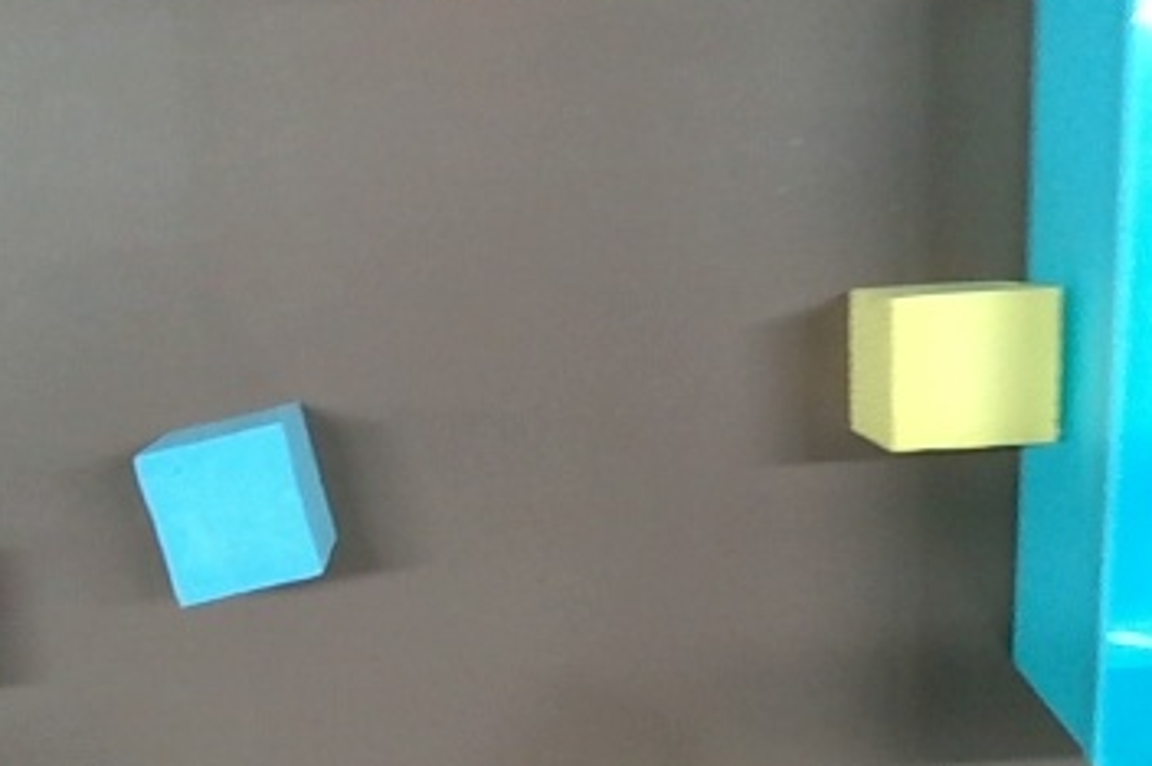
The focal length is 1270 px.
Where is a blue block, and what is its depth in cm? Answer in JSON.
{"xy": [234, 492], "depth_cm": 48.8}
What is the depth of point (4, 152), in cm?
51.5
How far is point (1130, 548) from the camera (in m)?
0.555
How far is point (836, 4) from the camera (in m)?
0.503
